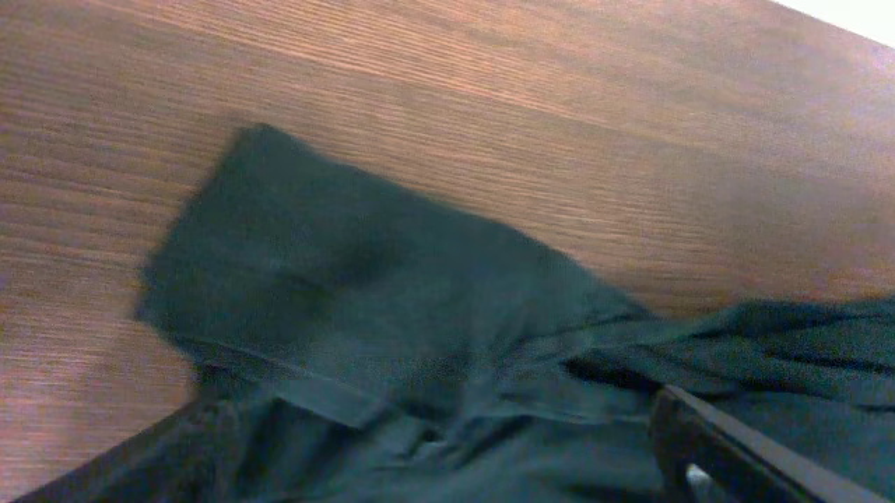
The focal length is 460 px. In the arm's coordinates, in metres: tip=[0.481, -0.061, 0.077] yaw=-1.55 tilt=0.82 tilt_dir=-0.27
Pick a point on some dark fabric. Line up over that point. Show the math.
Dark fabric: at (439, 370)
Where the gripper would land: (380, 407)
Gap right in the picture ≈ 0.023 m
Gap up in the picture ≈ 0.015 m
Picture right, in the arm's axes = (cos(yaw), sin(yaw)) = (cos(-1.55), sin(-1.55)) = (0.021, -1.000)
Picture up, in the arm's axes = (-sin(yaw), cos(yaw)) = (1.000, 0.021)
Move = gap right × picture right + gap up × picture up = 0.023 × (0.021, -1.000) + 0.015 × (1.000, 0.021) = (0.015, -0.023) m
Goal = tip + move = (0.481, -0.061) + (0.015, -0.023) = (0.496, -0.084) m
Length of the move = √(0.015² + (-0.023)²) = 0.027 m
Lined up before the move (within 0.02 m)? 0.027 ≥ 0.02, so no
